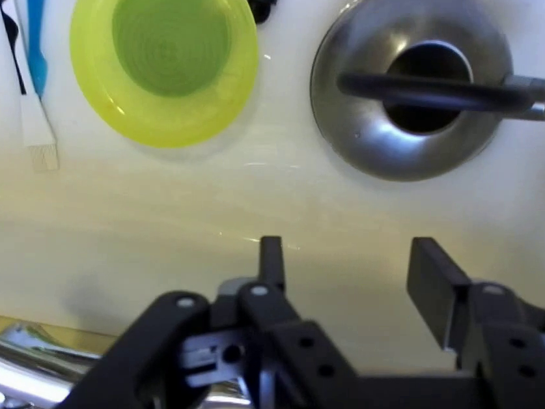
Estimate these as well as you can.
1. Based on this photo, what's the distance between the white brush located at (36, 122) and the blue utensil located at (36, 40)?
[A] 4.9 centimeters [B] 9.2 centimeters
B
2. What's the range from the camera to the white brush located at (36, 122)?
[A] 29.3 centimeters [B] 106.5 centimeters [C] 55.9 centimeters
C
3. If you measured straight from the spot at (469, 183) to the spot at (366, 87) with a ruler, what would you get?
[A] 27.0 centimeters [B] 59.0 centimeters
A
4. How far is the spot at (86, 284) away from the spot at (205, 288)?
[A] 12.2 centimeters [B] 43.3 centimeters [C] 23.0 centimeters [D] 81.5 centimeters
A
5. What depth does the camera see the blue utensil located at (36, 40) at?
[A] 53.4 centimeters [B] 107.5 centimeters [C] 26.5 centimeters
A
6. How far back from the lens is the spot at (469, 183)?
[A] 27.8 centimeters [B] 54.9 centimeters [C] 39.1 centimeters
B
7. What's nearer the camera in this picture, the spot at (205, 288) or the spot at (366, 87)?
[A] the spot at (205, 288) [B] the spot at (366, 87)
B
